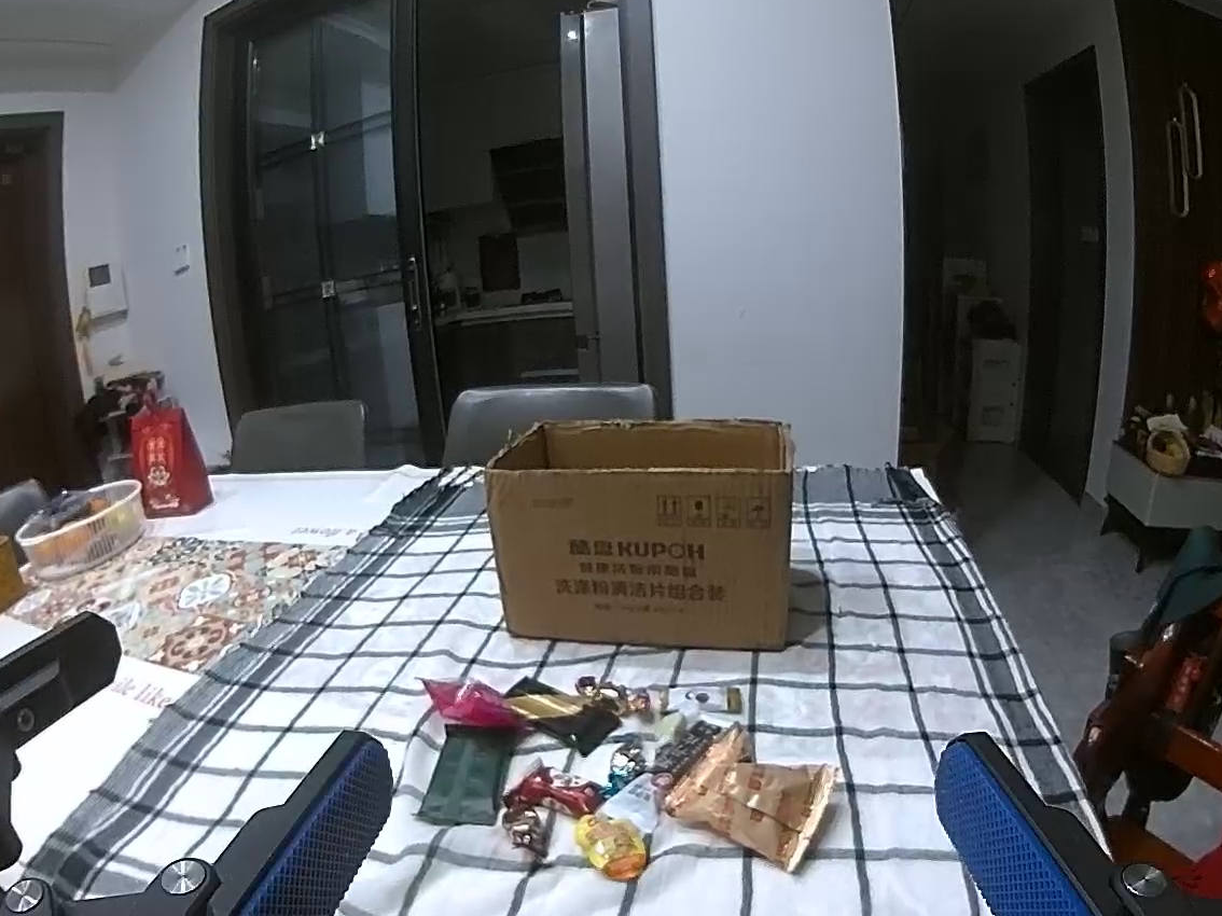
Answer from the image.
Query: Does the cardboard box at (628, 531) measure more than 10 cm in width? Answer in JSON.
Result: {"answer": true}
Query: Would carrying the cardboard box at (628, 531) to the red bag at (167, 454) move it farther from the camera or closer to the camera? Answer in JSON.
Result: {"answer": "farther"}
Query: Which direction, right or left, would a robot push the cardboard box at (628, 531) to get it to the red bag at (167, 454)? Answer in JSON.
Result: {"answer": "left"}
